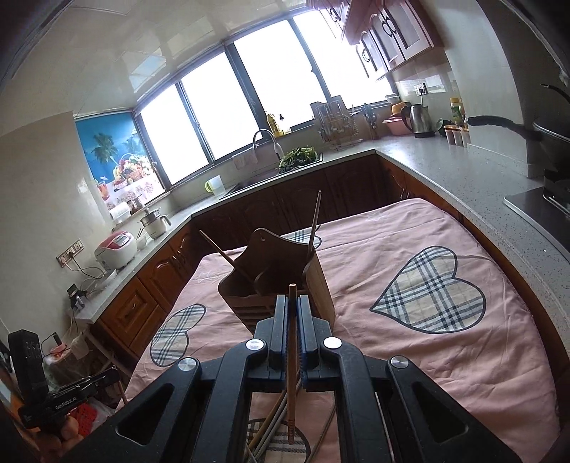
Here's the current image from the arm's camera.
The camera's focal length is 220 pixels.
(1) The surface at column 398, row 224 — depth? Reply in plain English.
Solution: The image puts the surface at column 398, row 224 at a depth of 51.4 centimeters.
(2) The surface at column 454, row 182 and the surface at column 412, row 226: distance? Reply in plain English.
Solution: distance from the surface at column 454, row 182 to the surface at column 412, row 226 is roughly 20.8 centimeters
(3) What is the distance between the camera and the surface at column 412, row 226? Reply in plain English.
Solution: The surface at column 412, row 226 is at a depth of 47.7 centimeters.
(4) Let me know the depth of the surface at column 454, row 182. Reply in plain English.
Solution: The depth of the surface at column 454, row 182 is 47.0 centimeters.
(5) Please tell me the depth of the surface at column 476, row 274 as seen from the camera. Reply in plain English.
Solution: In camera coordinates, the surface at column 476, row 274 has a depth of 27.3 centimeters.
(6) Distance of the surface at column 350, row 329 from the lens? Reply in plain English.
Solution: In camera coordinates, the surface at column 350, row 329 has a depth of 32.4 centimeters.
